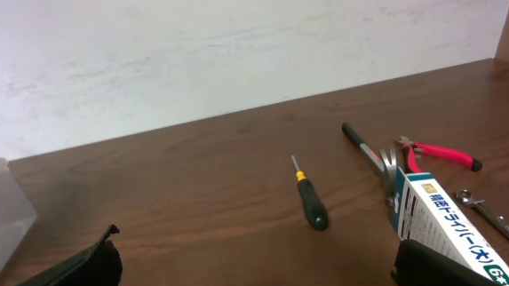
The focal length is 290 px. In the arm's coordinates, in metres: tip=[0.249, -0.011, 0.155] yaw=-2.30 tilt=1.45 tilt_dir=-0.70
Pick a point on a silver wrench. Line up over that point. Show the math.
Silver wrench: at (465, 199)
Going straight down, the gripper lands: below the image
Offset right in the image ≈ 0.193 m
Offset up in the image ≈ 0.174 m
Image right, in the arm's axes = (cos(yaw), sin(yaw)) = (cos(-2.30), sin(-2.30)) = (-0.666, -0.746)
Image up, in the arm's axes = (-sin(yaw), cos(yaw)) = (0.746, -0.666)
Move = offset right × image right + offset up × image up = 0.193 × (-0.666, -0.746) + 0.174 × (0.746, -0.666) = (0.001, -0.260) m
Goal = tip + move = (0.249, -0.011) + (0.001, -0.260) = (0.250, -0.271) m
Distance to move = √(0.001² + (-0.260)²) = 0.260 m
Lined up before moving (within 0.02 m)? 0.260 ≥ 0.02, so no
